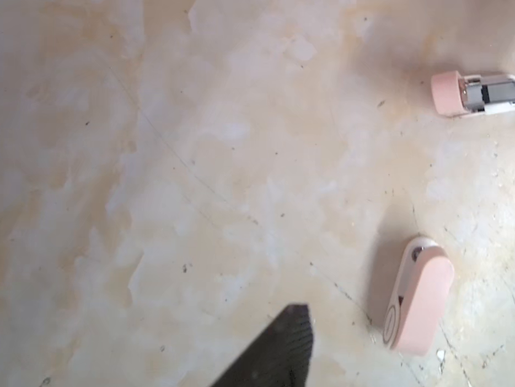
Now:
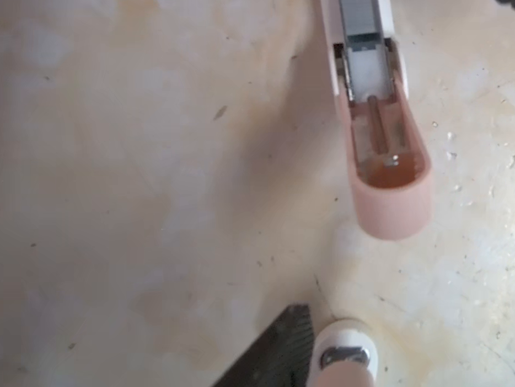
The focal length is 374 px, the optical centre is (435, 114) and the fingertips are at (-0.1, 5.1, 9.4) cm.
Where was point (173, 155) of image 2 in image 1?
[353, 121]
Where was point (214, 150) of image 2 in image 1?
[374, 123]
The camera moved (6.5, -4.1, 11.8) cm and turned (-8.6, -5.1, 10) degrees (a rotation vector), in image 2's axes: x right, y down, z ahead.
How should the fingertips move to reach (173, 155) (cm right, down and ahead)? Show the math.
In image 1: (353, 121)
Lens distortion: small
Corrected for the turn = (353, 121) rotated by (8.6, 5.1, -10) degrees = (384, 76)
Parallax in x = 384 - 173 = 211 px
Pixels from centre = 384 - 435 = -51 px
Depth = (focal length × move right - pixels from centre × move ahead) / parallax = (374 × 6.5 - (-51) × 11.8) / 211 = (2431 - (-601.8)) / 211 = 3032.8 / 211 = 14.4 cm
Right of the camera = (x - centre x) × depth / focal length = (173 - 435) × 14.4 / 374 = -10.1 cm
Down from the camera = (y - centre y) × depth / focal length = (155 - 114) × 14.4 / 374 = 1.6 cm
From the fingertips = (right, down, depth) - fingertips = (-10.1, 1.6, 14.4) - (-0.1, 5.1, 9.4) = (-10.0, -3.5, 5.0) cm
Between the fingers? no
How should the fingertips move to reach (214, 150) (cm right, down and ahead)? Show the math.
In image 1: (374, 123)
Lens distortion: small
Corrected for the turn = (374, 123) rotated by (8.6, 5.1, -10) degrees = (405, 75)
Parallax in x = 405 - 214 = 191 px
Pixels from centre = 405 - 435 = -30 px
Depth = (focal length × move right - pixels from centre × move ahead) / parallax = (374 × 6.5 - (-30) × 11.8) / 191 = (2431 - (-354)) / 191 = 2785 / 191 = 14.6 cm
Right of the camera = (x - centre x) × depth / focal length = (214 - 435) × 14.6 / 374 = -8.6 cm
Down from the camera = (y - centre y) × depth / focal length = (150 - 114) × 14.6 / 374 = 1.4 cm
From the fingertips = (right, down, depth) - fingertips = (-8.6, 1.4, 14.6) - (-0.1, 5.1, 9.4) = (-8.5, -3.7, 5.2) cm
Between the fingers? no
